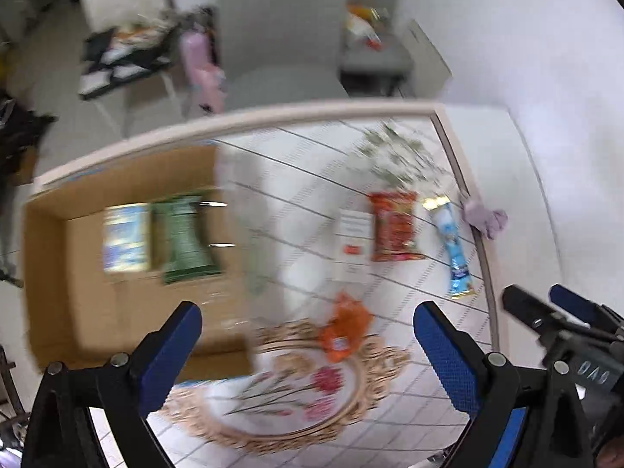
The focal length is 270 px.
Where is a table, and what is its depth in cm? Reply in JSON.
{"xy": [469, 174], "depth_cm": 44.5}
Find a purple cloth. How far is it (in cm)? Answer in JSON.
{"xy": [486, 222], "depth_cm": 38.8}
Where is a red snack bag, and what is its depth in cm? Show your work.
Position in the image: (393, 226)
Opposite edges: (392, 191), (398, 260)
Apparent size = √((398 − 392)² + (260 − 191)²) = 69 px
True size ≈ 10.3 cm
Distance from the camera = focal length × true size / apparent size = 270 × 10.3 / 69 = 40.3 cm
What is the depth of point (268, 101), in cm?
74.8
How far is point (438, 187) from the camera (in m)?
0.425
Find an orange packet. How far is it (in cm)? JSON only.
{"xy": [343, 332], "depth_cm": 30.5}
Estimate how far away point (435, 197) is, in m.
0.419
